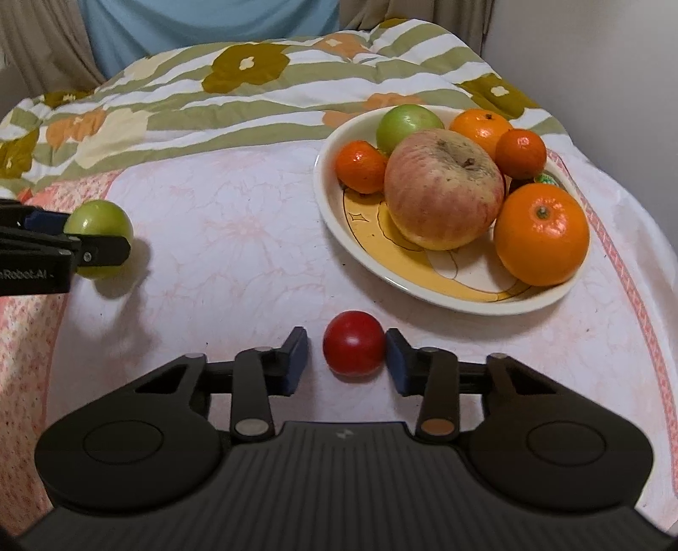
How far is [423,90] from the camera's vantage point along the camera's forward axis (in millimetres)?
662

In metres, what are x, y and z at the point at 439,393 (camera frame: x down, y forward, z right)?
(0.033, 0.072, 0.024)

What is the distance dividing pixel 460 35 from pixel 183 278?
4.869 ft

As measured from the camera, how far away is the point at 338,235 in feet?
0.549

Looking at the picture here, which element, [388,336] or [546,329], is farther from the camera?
[546,329]

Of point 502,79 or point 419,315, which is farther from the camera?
point 502,79

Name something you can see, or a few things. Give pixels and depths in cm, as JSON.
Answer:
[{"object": "tomato", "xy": [353, 349], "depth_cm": 13.9}]

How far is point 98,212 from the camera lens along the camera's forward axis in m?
0.155

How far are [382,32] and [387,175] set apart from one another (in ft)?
3.526

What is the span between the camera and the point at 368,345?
0.459ft

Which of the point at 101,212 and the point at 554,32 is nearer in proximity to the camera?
the point at 101,212

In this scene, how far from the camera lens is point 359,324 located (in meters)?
0.145

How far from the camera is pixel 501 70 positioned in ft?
3.380

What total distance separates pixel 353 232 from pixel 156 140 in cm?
65.4

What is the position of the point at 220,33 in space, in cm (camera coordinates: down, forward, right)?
(-100.4, 105.0, -54.2)

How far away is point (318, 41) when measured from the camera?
2.937 ft

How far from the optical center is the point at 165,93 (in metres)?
0.717

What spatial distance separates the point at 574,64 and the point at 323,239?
1047mm
